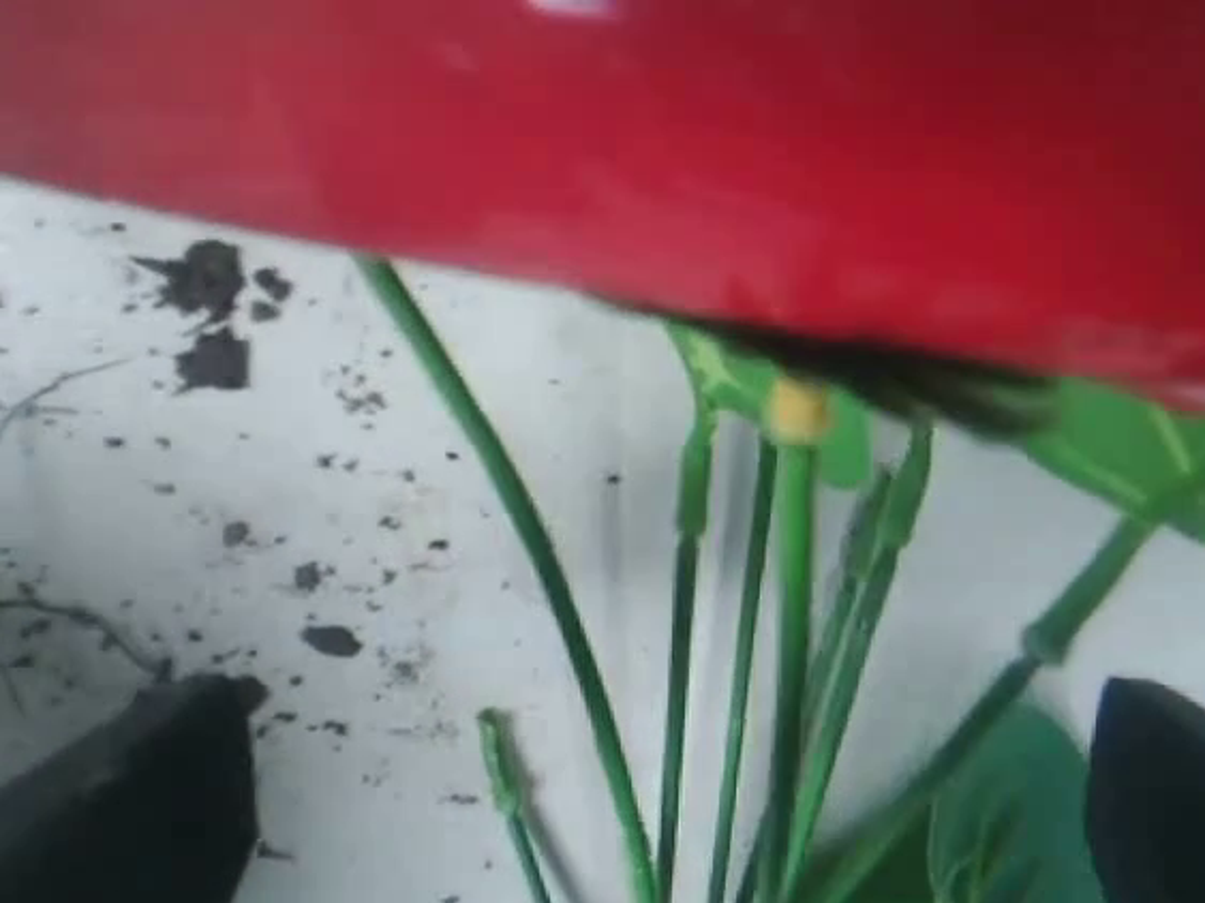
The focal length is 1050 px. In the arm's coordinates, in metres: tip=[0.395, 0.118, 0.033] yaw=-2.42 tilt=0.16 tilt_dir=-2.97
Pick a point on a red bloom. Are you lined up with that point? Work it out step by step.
Red bloom: pixel (750, 150)
Spot straight below the gripper: (628, 523)
Offset right in the picture ≈ -0.005 m (measured parallel to the ground, though from here the point appears right of the landing spot)
Offset up in the picture ≈ 0.072 m
Picture right, in the arm's axes = (cos(yaw), sin(yaw)) = (cos(-2.42), sin(-2.42)) = (-0.751, -0.661)
Picture up, in the arm's axes = (-sin(yaw), cos(yaw)) = (0.661, -0.751)
Move = offset right * picture right + offset up * picture up = -0.005 * (-0.751, -0.661) + 0.072 * (0.661, -0.751) = (0.051, -0.051) m
Target = tip + move = (0.395, 0.118) + (0.051, -0.051) = (0.446, 0.067) m
Length of the move = sqrt(0.051^2 + (-0.051)^2) = 0.072 m
Lined up (within 0.02 m)? 0.072 >= 0.02, so no
